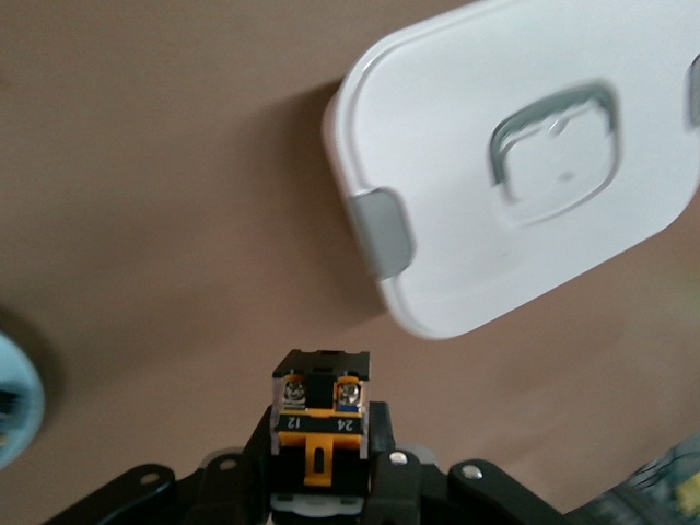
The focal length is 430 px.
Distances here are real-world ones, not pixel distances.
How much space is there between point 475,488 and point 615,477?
896mm

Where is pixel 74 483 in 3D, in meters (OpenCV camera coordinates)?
(-0.292, 0.228, 0.441)

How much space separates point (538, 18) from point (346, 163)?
0.167 metres

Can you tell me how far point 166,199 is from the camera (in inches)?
15.21

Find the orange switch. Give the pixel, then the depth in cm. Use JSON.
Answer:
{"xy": [319, 424], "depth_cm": 12.4}

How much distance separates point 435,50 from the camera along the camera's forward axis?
272 mm

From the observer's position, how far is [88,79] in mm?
339

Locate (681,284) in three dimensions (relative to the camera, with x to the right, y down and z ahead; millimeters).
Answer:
(529, 29, 676)

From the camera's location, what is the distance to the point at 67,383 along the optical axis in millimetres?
407

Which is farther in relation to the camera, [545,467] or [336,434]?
[545,467]

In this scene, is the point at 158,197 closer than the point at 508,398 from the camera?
Yes

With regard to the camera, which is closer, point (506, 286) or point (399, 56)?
point (399, 56)

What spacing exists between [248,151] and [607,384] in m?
0.667

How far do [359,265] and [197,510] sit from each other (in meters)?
0.388

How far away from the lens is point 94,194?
1.200 ft

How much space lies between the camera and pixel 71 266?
377 millimetres

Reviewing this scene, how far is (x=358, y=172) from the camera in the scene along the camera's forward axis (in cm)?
28.3

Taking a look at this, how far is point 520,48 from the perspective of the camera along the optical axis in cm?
29.0
